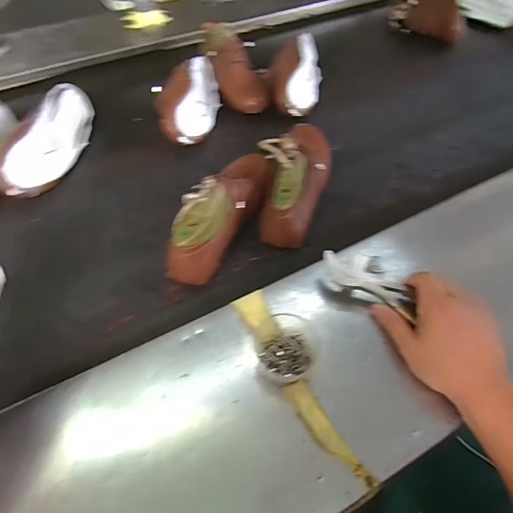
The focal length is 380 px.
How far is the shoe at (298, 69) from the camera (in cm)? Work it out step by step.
Edges: (291, 39), (303, 116)
Actual size parallel to the image plane: about 15.4 cm
Size in pixels = sqrt((303 - 291)^2 + (116 - 39)^2) = 78 px
Depth = focal length * actual size / size in pixels = 380 * 15.4 / 78 = 75.0 cm
